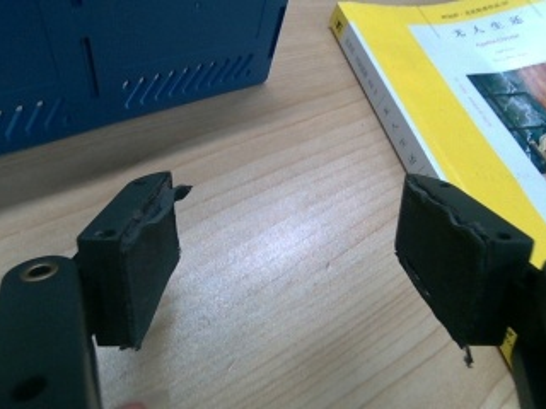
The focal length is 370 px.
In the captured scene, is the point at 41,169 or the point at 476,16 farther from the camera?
the point at 476,16

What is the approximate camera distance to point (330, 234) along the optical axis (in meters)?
0.15

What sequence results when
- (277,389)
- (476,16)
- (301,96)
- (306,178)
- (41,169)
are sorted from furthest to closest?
1. (476,16)
2. (301,96)
3. (306,178)
4. (41,169)
5. (277,389)

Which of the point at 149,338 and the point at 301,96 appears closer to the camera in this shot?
the point at 149,338

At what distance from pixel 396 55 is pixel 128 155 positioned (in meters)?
0.15

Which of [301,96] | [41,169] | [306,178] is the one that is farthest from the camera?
[301,96]

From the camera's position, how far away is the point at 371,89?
201mm

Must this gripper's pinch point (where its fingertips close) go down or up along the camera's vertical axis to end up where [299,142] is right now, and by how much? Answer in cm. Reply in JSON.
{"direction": "up", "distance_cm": 3.1}

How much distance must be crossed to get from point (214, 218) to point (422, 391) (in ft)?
0.30

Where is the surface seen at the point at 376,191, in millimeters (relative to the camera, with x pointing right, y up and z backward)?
(46, 6, -167)

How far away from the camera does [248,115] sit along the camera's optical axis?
6.95 inches

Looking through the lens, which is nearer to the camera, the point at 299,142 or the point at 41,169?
the point at 41,169

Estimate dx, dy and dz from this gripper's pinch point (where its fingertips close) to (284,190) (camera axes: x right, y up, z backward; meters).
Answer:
(-0.003, 0.008, -0.044)

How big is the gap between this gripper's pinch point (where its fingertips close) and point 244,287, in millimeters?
35

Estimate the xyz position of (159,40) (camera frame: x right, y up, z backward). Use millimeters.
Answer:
(-42, 61, -136)

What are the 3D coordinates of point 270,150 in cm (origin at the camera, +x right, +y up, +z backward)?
(-0.1, 2.4, -16.7)

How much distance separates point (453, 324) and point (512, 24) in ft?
0.76

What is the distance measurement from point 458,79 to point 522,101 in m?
0.04

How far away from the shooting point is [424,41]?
22.0 centimetres

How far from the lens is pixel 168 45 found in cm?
14.0

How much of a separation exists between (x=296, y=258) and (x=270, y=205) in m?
0.03

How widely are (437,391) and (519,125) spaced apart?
14.2 cm

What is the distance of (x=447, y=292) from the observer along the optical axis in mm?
80

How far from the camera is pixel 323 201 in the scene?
0.16m

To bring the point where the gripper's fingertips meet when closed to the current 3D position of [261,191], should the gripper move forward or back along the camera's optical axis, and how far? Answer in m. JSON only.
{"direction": "forward", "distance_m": 0.041}

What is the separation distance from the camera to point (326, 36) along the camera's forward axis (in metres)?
0.23

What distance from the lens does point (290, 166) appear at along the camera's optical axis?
164mm
